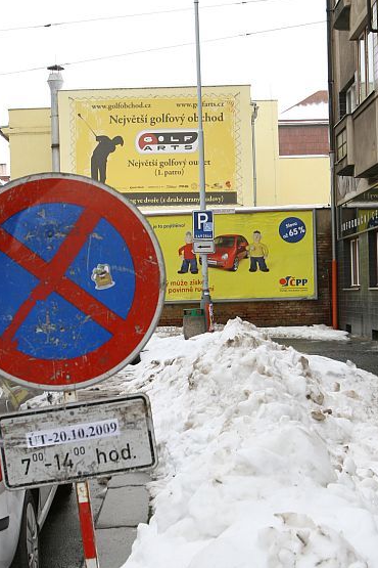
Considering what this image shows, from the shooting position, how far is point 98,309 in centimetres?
277

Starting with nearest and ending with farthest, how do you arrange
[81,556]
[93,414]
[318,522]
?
[93,414]
[318,522]
[81,556]

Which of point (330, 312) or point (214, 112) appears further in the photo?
point (214, 112)

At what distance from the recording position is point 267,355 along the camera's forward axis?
8.50m

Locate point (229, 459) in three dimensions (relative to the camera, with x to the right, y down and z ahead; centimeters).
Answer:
(20, 86, 411)

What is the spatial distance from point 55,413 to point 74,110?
3493 centimetres

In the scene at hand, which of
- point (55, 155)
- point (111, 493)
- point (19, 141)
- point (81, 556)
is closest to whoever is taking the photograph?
point (81, 556)

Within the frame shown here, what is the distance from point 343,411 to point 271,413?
7.07 feet

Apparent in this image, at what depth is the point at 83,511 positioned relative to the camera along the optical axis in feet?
10.1

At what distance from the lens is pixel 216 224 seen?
85.0ft

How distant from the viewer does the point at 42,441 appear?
9.01 ft

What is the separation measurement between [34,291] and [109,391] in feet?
25.4

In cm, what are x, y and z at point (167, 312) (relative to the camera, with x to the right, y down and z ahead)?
(-69, 90, 2625)

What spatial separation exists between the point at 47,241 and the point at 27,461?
73 cm

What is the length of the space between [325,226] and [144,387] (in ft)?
54.4

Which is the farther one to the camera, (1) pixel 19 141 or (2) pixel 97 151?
(1) pixel 19 141

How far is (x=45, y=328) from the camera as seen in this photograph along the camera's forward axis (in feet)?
9.04

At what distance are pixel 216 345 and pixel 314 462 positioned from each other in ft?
18.0

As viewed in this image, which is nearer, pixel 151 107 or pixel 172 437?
pixel 172 437

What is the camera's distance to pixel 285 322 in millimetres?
25595

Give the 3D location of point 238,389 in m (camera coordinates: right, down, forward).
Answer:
(0.45, 0.97, 7.66)

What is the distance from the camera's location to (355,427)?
760 centimetres

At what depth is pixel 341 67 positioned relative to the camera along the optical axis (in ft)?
71.6
